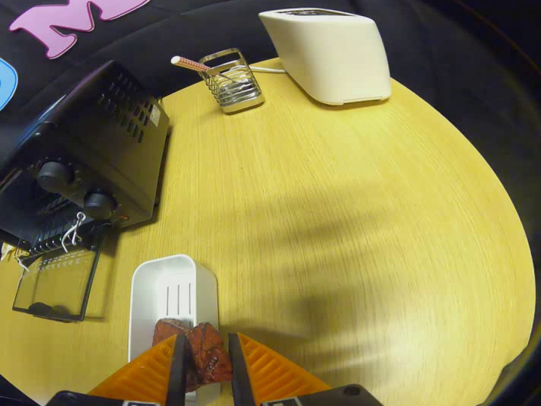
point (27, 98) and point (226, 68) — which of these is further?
point (27, 98)

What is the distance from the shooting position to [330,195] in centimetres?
26.6

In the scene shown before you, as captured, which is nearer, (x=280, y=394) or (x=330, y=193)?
(x=280, y=394)

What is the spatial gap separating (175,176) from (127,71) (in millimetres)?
240

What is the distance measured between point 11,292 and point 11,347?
0.604ft

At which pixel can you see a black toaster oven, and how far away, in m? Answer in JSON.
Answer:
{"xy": [91, 164], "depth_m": 0.199}

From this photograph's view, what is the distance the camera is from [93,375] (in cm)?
17.4

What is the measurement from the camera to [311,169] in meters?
0.294

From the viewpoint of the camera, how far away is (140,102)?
0.334 m

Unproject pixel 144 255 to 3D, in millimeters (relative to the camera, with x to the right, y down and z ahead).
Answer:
(-156, 75, 277)

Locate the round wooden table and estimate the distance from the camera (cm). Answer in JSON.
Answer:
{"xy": [339, 235], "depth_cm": 23.5}

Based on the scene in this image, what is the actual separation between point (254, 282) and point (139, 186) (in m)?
0.189

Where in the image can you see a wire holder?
(234,81)

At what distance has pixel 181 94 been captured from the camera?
1.860 ft

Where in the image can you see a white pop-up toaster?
(327,53)

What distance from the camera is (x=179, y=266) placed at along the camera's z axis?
8.58 inches

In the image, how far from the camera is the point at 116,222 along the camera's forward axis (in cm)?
27.5

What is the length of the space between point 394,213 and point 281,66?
44.7 cm

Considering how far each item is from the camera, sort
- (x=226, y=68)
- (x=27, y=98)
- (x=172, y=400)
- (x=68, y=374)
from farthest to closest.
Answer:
(x=27, y=98), (x=226, y=68), (x=68, y=374), (x=172, y=400)

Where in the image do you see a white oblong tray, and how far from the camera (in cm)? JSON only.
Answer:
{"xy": [172, 296], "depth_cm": 21.8}

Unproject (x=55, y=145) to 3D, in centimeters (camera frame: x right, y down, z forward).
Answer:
(-19.0, -7.3, 16.2)

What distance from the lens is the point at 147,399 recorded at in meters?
0.055
